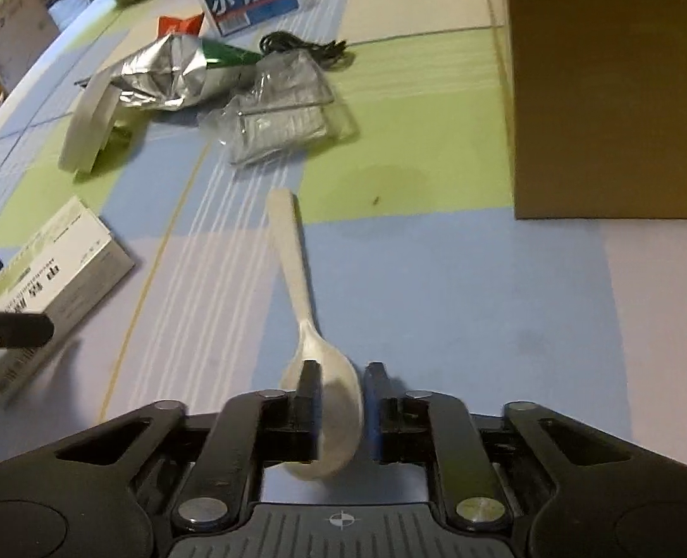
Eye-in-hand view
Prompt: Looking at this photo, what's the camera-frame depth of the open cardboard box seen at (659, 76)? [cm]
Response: 11.7

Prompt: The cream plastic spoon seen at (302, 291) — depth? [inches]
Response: 7.8

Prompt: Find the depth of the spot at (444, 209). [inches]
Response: 8.0

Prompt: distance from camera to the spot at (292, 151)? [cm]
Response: 25.0

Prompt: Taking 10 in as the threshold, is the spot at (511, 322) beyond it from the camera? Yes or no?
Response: No.

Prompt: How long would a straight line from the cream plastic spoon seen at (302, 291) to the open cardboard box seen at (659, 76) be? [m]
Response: 0.160

